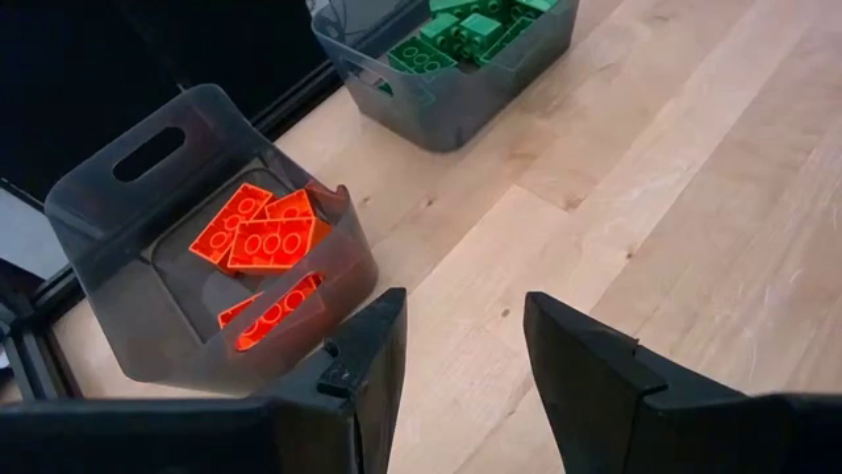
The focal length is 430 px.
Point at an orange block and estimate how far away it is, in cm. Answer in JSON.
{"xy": [212, 244], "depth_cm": 29.8}
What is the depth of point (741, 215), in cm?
25.8
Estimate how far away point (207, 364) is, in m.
0.204
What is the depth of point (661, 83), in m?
0.325
